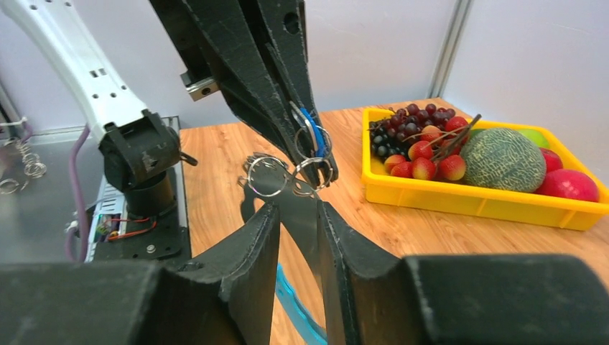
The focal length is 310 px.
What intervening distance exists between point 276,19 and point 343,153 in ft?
1.64

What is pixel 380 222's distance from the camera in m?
0.47

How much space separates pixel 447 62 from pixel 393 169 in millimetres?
509

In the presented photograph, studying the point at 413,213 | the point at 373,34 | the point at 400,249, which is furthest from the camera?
the point at 373,34

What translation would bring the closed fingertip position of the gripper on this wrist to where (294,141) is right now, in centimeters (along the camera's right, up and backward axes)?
(0.2, 3.2, -0.3)

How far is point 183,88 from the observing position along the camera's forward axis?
2.218ft

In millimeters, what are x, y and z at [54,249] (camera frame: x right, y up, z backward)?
(-325, -104, -401)

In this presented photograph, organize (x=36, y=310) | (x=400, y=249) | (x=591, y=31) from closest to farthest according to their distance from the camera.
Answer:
1. (x=36, y=310)
2. (x=400, y=249)
3. (x=591, y=31)

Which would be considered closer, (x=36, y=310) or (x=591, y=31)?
(x=36, y=310)

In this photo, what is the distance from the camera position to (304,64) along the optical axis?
144mm

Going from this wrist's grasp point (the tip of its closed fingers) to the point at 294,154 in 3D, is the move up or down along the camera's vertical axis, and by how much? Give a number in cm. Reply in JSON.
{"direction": "up", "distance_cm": 2.6}

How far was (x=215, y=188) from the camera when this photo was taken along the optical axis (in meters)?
0.52

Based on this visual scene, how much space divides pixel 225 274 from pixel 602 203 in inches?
23.65

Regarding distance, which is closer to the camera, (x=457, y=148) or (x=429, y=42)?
(x=457, y=148)

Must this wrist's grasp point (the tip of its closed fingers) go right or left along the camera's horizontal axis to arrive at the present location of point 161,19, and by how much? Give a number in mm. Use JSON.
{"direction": "left", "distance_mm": 56}

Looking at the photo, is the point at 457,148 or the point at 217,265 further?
the point at 457,148

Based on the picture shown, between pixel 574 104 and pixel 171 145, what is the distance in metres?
0.73

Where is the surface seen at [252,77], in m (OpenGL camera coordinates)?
(-0.022, 0.042, -0.139)

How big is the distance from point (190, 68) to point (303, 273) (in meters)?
0.30

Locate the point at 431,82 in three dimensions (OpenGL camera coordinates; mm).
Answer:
(378, 257, -893)

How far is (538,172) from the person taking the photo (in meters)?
0.45

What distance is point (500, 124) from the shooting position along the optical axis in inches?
24.12

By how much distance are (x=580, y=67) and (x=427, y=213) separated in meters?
0.42

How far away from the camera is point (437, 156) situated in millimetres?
500

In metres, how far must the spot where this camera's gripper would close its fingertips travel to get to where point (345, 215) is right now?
0.34

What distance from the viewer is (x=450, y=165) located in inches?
18.88

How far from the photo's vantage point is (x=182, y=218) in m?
0.46
